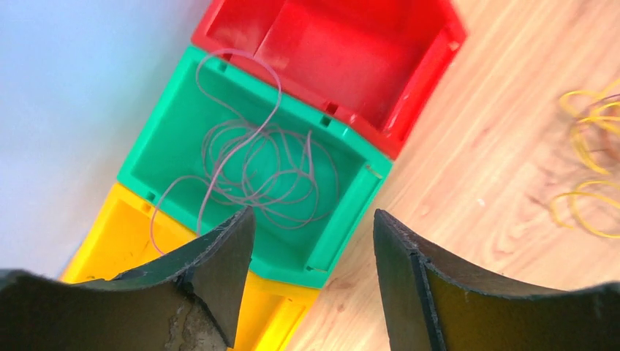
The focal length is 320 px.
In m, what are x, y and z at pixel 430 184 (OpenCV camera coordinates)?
(0.102, 0.006, 0.282)

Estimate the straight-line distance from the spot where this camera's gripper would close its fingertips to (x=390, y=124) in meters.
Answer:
0.13

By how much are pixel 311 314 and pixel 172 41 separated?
275 mm

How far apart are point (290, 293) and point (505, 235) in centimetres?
18.9

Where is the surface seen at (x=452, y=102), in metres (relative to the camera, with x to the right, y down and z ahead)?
(0.122, -0.068, 0.282)

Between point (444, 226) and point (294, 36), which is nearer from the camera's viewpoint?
point (444, 226)

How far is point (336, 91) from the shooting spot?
0.974 ft

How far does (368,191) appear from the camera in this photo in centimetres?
25.4

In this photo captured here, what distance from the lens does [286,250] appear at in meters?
0.27

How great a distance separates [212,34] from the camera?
24.4 cm

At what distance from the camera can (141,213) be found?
0.28 meters

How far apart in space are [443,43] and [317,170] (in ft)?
0.48

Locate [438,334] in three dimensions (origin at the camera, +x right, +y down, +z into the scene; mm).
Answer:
(28, 35, 71)

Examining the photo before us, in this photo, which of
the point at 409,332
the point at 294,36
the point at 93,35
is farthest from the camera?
the point at 294,36

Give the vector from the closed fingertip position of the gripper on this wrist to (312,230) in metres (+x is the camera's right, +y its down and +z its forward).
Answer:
(-0.002, 0.031, 0.144)

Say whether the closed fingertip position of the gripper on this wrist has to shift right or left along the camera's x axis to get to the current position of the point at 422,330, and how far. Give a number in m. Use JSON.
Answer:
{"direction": "right", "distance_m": 0.029}

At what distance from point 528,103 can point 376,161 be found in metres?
0.15

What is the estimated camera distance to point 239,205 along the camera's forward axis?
12.03 inches

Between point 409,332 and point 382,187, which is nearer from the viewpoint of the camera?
point 409,332

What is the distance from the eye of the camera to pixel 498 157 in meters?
0.27

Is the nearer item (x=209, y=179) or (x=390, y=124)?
(x=390, y=124)

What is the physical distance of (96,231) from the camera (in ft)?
0.82

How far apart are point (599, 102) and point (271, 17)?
297 mm

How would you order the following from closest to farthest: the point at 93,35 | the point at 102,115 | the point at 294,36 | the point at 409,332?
1. the point at 409,332
2. the point at 93,35
3. the point at 102,115
4. the point at 294,36

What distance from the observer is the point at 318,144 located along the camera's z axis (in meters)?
0.29

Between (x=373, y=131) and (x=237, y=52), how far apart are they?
0.382 feet

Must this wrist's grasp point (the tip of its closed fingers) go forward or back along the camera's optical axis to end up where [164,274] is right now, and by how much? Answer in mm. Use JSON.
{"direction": "back", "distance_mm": 77}
